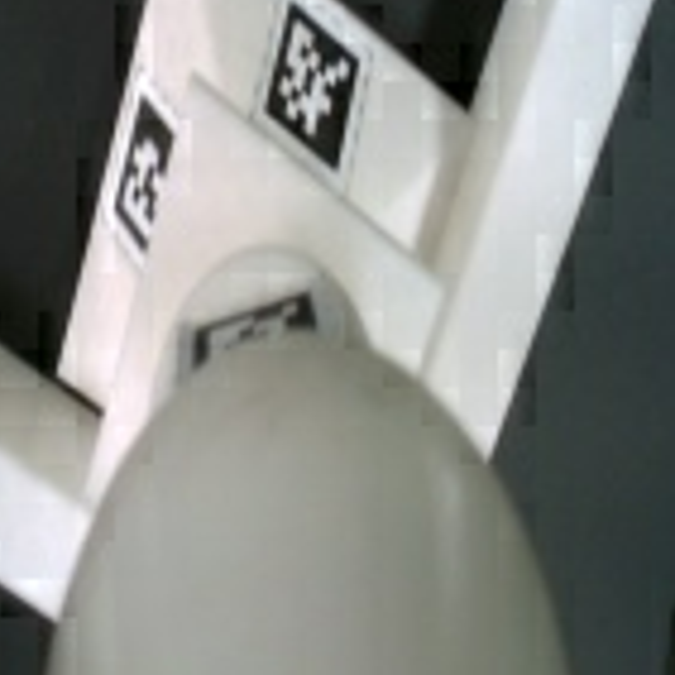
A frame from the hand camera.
the spot at (562, 31)/the spot at (102, 447) closer to camera: The spot at (102, 447).
the spot at (610, 280)/the spot at (514, 112) closer to camera: The spot at (514, 112).
the spot at (203, 59) z-depth: 18.3 centimeters.
